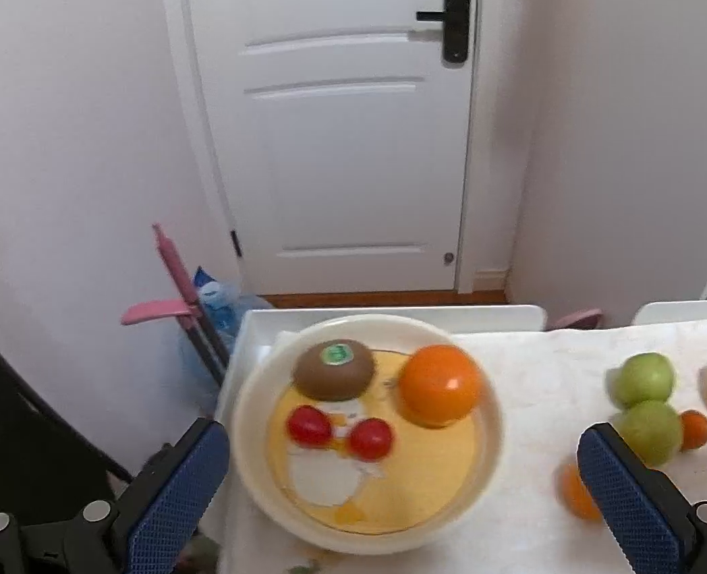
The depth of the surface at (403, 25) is 34.8 inches.
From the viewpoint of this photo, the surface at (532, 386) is 12.5 inches away.
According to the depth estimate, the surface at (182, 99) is 39.8 inches from the camera.
